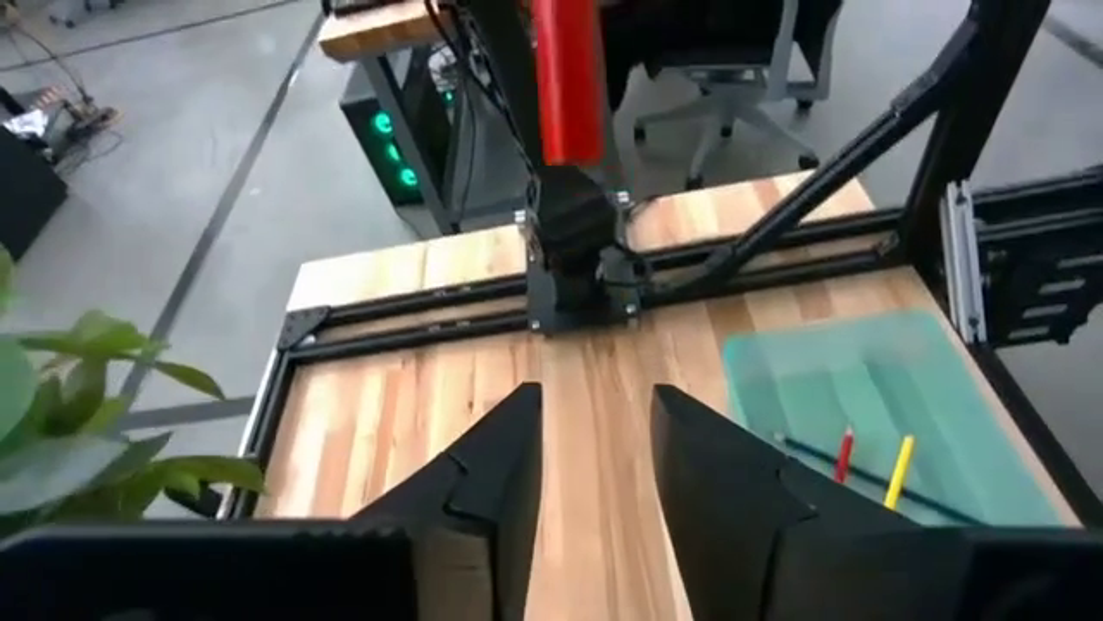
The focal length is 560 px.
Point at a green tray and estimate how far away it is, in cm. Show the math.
Location: (871, 373)
Endpoints: (877, 472), (936, 317)
Apparent span = √((936 - 877)² + (472 - 317)²) = 166 px
Physical span ≈ 14.8 cm
Distance from the camera = focal length · physical span / apparent span = 560 · 14.8 / 166 = 49.9 cm
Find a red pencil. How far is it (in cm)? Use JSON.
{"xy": [848, 437], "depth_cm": 49.2}
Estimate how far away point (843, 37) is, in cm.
250.8
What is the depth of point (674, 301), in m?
0.64
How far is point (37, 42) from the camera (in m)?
4.52
